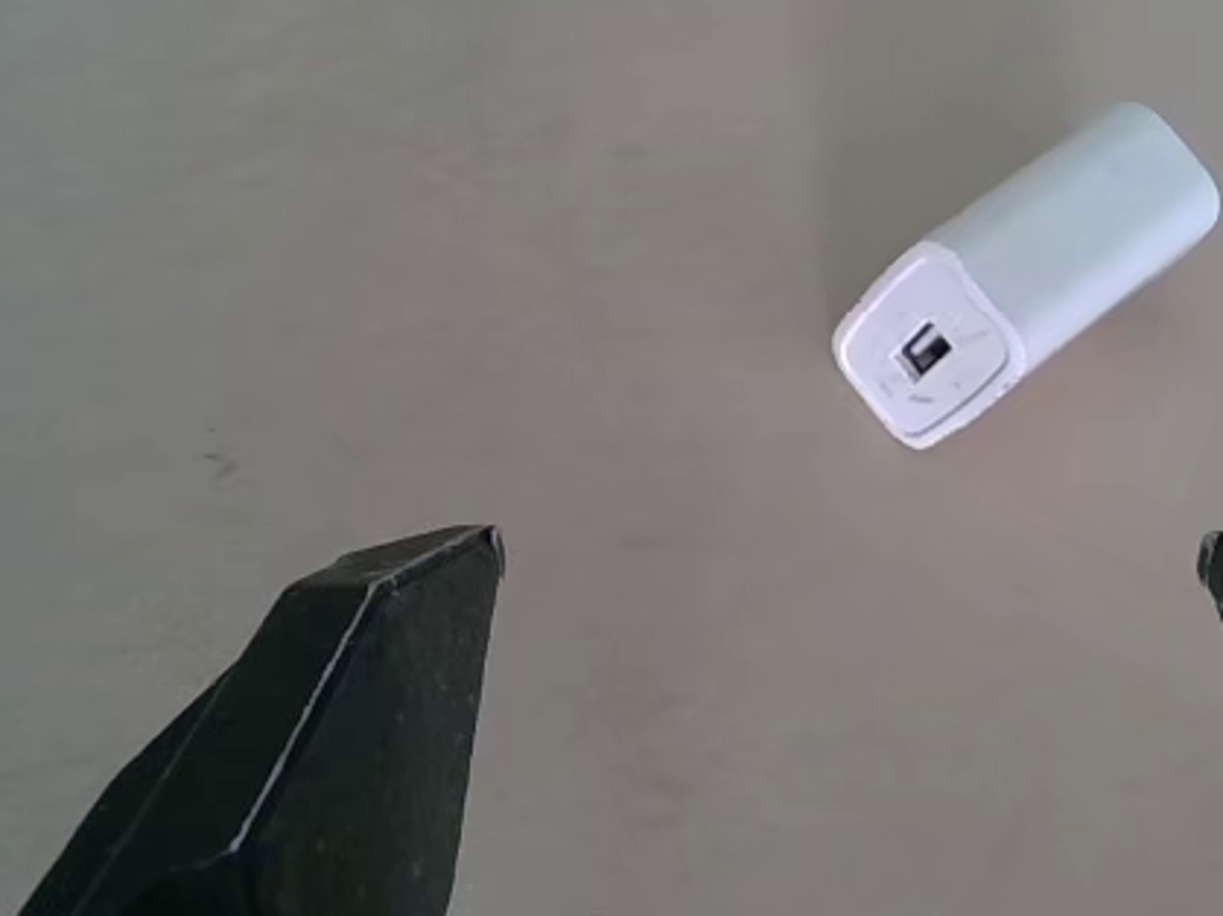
The width across the white charger works out to 2.2 centimeters.
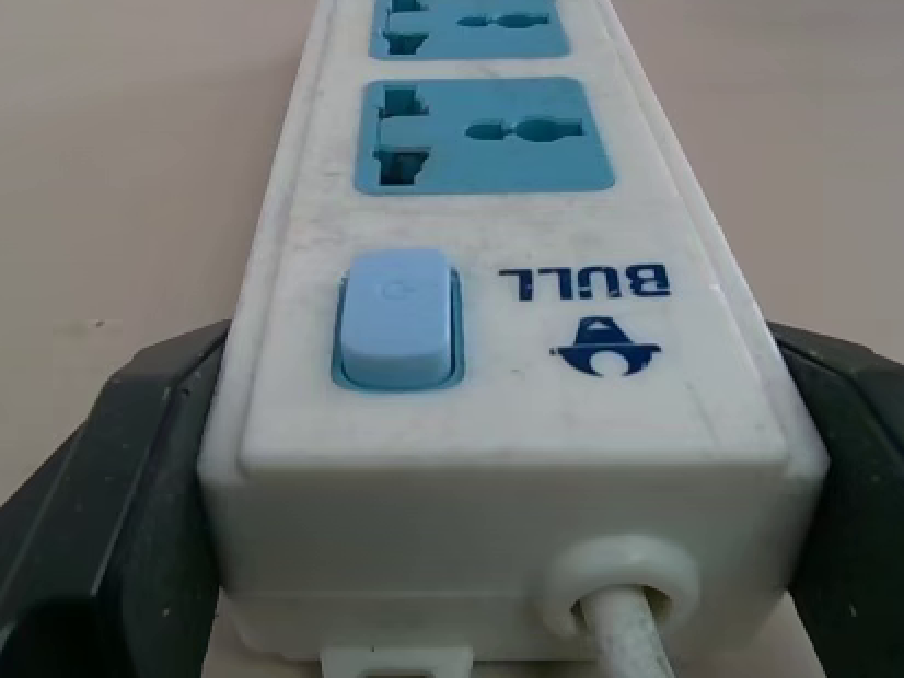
The width across the blue switch works out to 1.1 centimeters.
